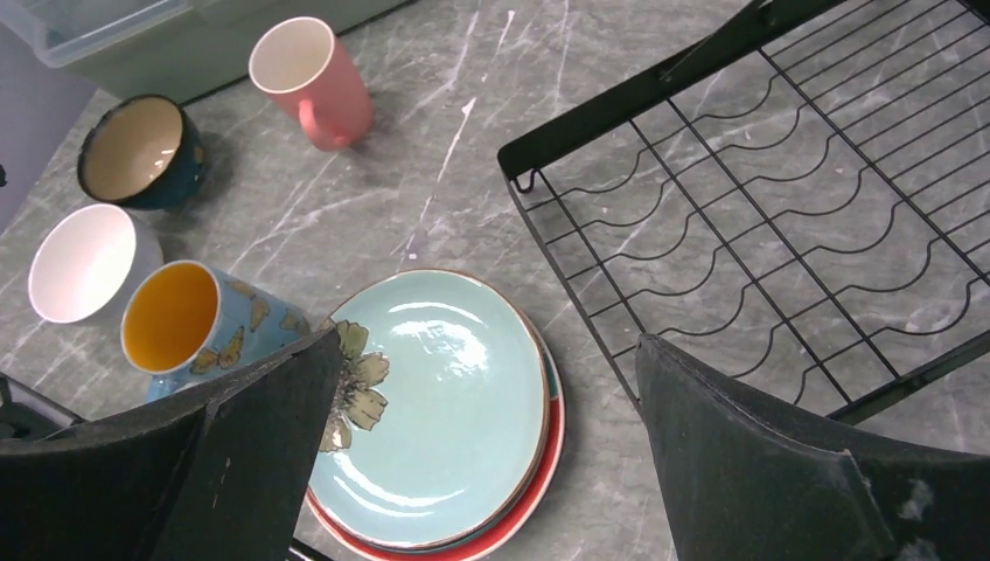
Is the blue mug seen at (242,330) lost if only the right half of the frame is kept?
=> yes
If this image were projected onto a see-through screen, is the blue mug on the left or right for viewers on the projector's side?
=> left
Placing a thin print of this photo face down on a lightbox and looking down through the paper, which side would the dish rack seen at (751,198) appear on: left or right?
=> left
